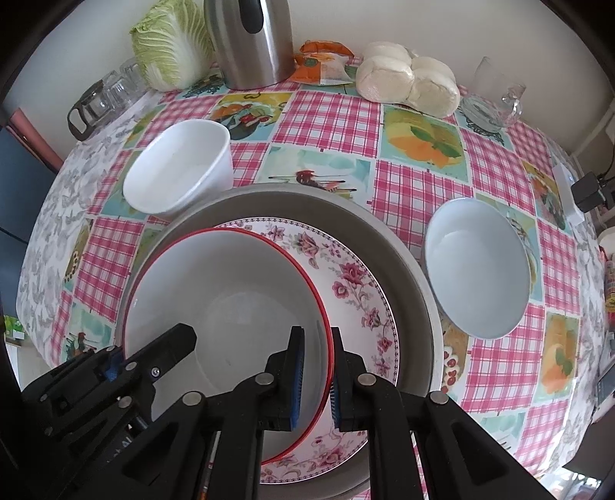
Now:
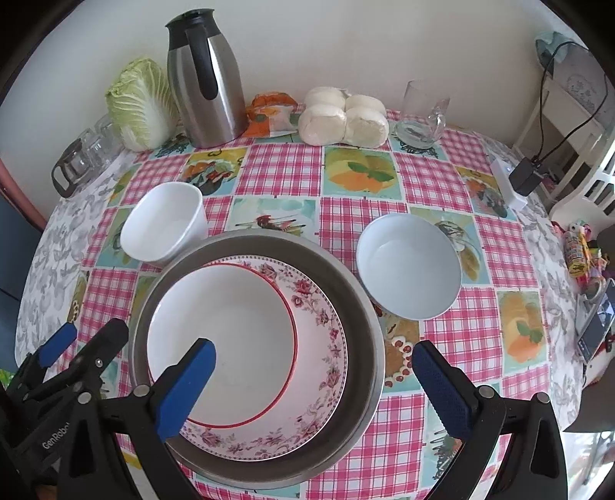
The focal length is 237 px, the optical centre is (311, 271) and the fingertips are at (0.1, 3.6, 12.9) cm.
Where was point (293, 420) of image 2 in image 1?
[311, 439]
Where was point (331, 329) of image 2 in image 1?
[381, 337]
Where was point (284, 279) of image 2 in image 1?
[328, 257]
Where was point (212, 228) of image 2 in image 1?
[238, 178]
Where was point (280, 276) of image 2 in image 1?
[323, 253]
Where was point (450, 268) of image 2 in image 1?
[519, 276]
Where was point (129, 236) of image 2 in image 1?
[135, 180]
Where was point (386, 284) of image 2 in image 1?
[450, 280]
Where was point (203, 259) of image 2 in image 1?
[220, 216]
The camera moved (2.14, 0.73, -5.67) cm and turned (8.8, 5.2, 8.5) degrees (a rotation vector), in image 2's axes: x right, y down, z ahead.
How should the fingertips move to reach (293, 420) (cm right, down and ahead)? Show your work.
In image 1: (311, 439)
Lens distortion: too large to triangulate
Estimated depth ≈ 16.6 cm
Right of the camera ≈ -1.5 cm
Down from the camera ≈ 12.2 cm
From the fingertips = (right, down, depth) - fingertips = (-1.5, 12.2, 16.6) - (0.1, 3.6, 12.9) = (-1.6, 8.6, 3.7) cm
Between the fingers? no
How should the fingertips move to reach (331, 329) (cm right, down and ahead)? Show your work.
In image 1: (381, 337)
Lens distortion: too large to triangulate
Estimated depth ≈ 18.9 cm
Right of the camera = (x - centre x) * depth / focal length = (331 - 311) * 18.9 / 237 = 1.6 cm
Down from the camera = (y - centre y) * depth / focal length = (329 - 271) * 18.9 / 237 = 4.6 cm
From the fingertips = (right, down, depth) - fingertips = (1.6, 4.6, 18.9) - (0.1, 3.6, 12.9) = (1.5, 1.0, 6.0) cm
Between the fingers? no
